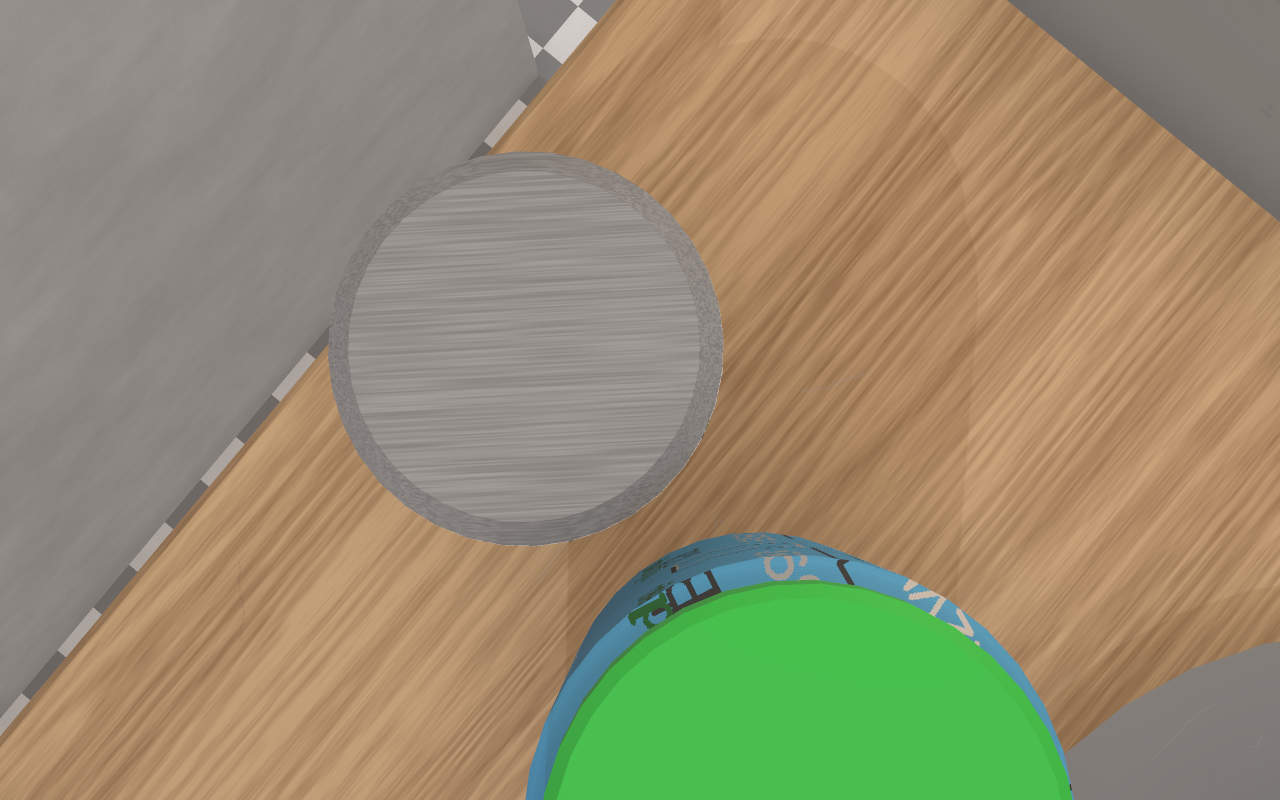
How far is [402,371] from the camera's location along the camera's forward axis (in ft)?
1.01

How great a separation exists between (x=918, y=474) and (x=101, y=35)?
31.8 cm

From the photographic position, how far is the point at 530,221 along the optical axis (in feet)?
1.02

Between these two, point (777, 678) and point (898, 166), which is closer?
point (777, 678)

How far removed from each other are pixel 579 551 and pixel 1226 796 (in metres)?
0.15

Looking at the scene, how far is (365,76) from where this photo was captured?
2.894ft

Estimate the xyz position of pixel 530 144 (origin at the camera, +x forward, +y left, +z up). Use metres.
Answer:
(0.433, 0.025, 0.059)

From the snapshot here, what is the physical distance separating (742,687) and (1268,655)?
7.22 inches

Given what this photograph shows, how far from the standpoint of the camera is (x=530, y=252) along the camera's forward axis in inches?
12.18

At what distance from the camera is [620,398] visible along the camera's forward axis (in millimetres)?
308

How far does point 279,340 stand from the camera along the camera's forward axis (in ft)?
3.67

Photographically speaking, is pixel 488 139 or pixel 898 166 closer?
pixel 898 166

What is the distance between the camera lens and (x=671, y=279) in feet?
1.01

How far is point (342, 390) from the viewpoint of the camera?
0.31m

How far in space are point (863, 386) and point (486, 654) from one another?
4.16 inches

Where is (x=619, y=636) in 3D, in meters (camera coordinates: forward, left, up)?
(0.295, 0.003, -0.037)

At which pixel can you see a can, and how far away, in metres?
(525, 348), 0.309 metres

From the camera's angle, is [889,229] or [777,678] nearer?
[777,678]
